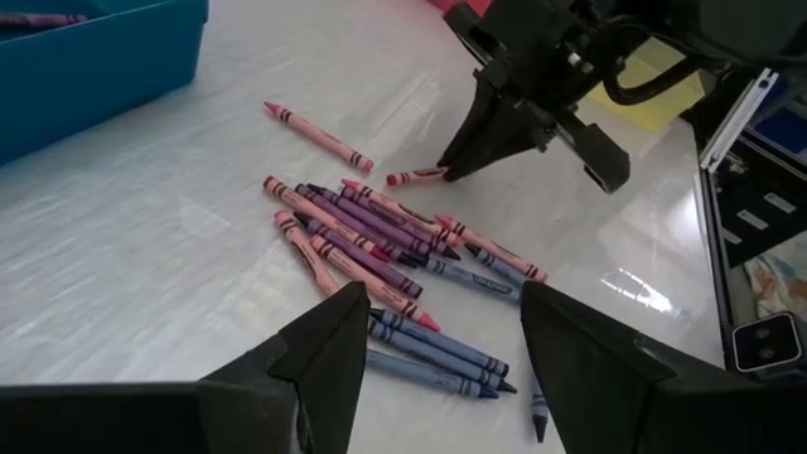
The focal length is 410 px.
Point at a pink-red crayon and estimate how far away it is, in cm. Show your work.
Pixel: (309, 130)
Opposite edges: (265, 102), (371, 168)
Size in pixels = √((371 − 265)² + (168 − 102)²) = 125 px
True size ≈ 9.2 cm
Distance from the camera = focal length × true size ÷ size in pixels = 410 × 9.2 ÷ 125 = 30.2 cm
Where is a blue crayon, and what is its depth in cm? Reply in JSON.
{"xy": [410, 371], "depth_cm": 21.1}
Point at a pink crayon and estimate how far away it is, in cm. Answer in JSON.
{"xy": [424, 175], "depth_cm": 31.2}
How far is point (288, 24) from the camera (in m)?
0.38
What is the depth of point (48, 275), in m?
0.18
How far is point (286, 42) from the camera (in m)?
0.36
